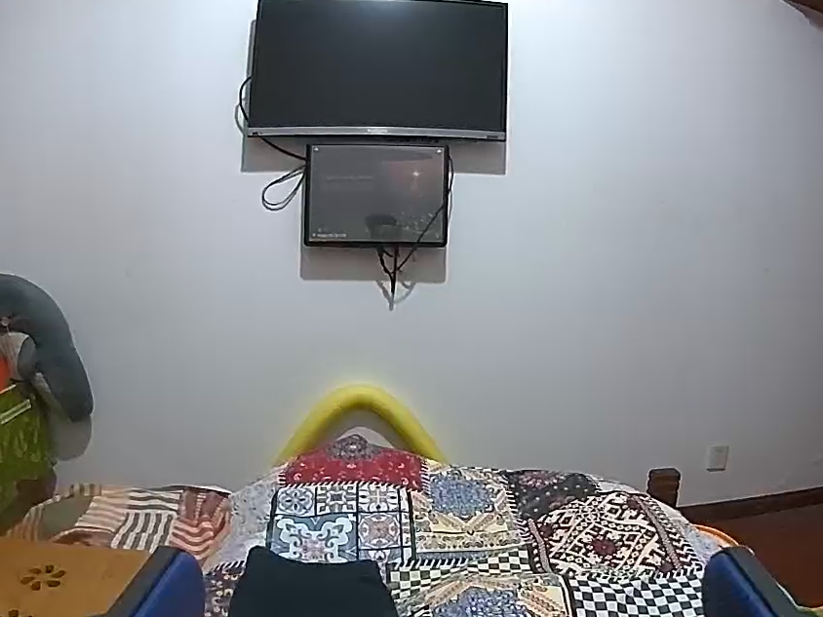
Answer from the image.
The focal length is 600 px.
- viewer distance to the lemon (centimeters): not in this picture
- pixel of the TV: x=378, y=66
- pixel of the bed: x=549, y=534
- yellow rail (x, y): x=354, y=412
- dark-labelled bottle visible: no
